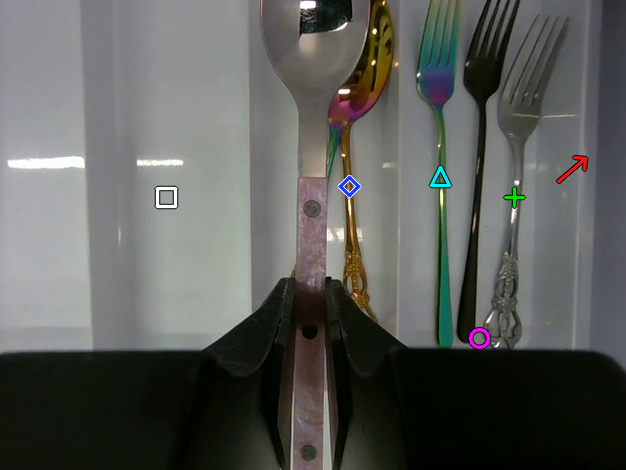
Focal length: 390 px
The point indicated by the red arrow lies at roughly 9.7in from the camera.
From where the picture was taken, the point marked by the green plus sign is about 9.5in away.
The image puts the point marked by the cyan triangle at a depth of 9.3in.
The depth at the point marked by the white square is 8.9in.
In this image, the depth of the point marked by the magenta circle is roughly 9.7in.
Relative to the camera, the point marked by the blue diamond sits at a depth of 9.0in.
